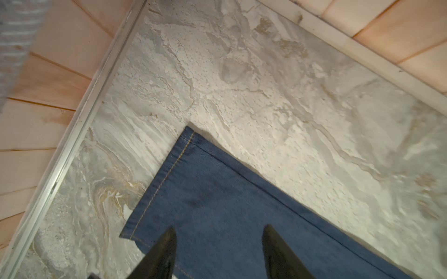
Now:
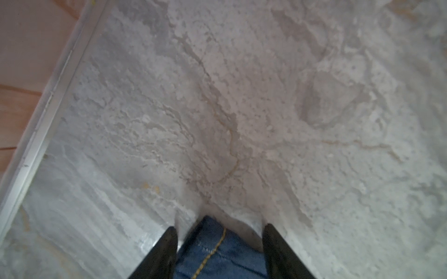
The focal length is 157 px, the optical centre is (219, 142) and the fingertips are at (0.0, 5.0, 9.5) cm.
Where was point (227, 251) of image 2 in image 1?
[195, 141]
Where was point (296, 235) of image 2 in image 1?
[223, 136]
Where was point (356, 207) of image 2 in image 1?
[250, 120]
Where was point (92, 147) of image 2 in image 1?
[125, 97]
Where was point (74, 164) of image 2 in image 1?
[116, 105]
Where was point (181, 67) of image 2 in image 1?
[167, 58]
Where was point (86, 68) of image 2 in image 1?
[123, 60]
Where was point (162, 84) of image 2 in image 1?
[158, 66]
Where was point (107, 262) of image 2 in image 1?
[131, 155]
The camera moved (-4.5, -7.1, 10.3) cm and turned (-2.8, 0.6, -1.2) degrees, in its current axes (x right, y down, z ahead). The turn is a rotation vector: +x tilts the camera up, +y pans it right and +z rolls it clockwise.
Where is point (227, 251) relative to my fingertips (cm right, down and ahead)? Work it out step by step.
In image 1: (195, 141)
Lens distortion: small
With the camera's turn undone = (195, 141) rotated by (2.8, -0.6, 1.2) degrees = (193, 133)
Shift in y = 133 - 251 = -118 px
Pixels from centre = 133 - 142 = -9 px
Depth = (focal length * move down - pixels from centre * move ahead) / shift = (157 * (-7.1) - (-9) * 10.3) / (-118) = (-1114.7 - (-92.7)) / (-118) = -1022 / (-118) = 8.7 cm
Right of the camera ≈ 0.4 cm
Down from the camera ≈ 5.6 cm
Offset = (right, down, depth) - fingertips = (0.4, 5.6, 8.7) - (0.0, 5.0, 9.5) = (0.4, 0.6, -0.8) cm
Between the fingers? yes
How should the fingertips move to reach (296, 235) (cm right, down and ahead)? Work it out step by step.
In image 1: (223, 136)
Lens distortion: small
With the camera's turn undone = (223, 136) rotated by (2.8, -0.6, 1.2) degrees = (222, 128)
Shift in y = 128 - 235 = -107 px
Pixels from centre = 128 - 142 = -14 px
Depth = (focal length * move down - pixels from centre * move ahead) / shift = (157 * (-7.1) - (-14) * 10.3) / (-107) = (-1114.7 - (-144.2)) / (-107) = -970.5 / (-107) = 9.1 cm
Right of the camera ≈ 4.5 cm
Down from the camera ≈ 5.0 cm
Offset = (right, down, depth) - fingertips = (4.5, 5.0, 9.1) - (0.0, 5.0, 9.5) = (4.5, 0.0, -0.4) cm
Between the fingers? maybe
